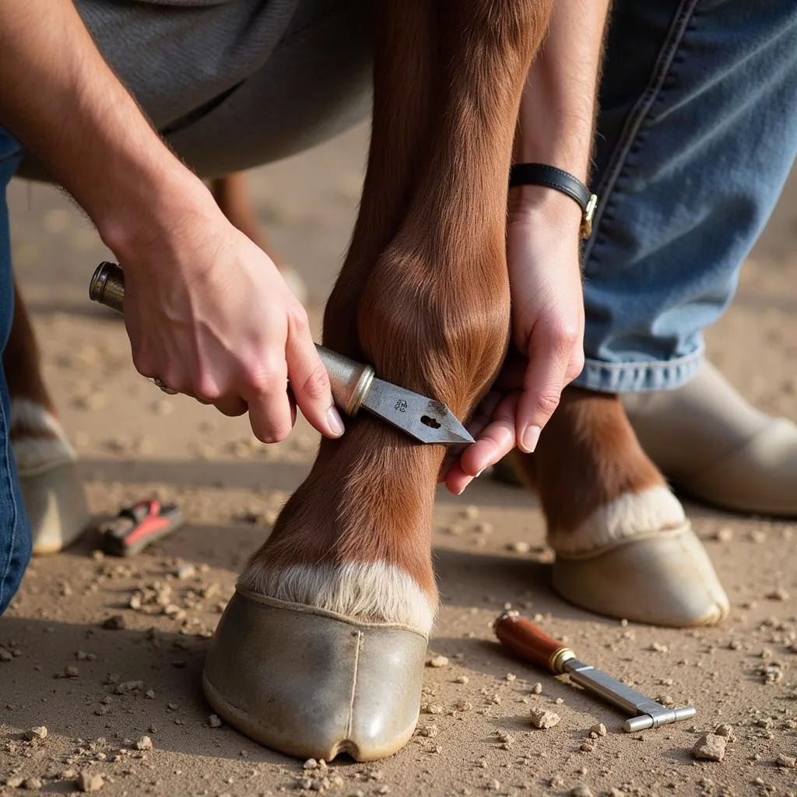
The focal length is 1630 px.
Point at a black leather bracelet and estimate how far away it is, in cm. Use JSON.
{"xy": [557, 185], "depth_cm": 114.2}
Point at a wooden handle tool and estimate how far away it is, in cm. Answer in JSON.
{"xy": [584, 673], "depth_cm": 112.4}
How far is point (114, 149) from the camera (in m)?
0.96
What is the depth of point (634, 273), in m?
1.33
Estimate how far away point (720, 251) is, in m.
1.33
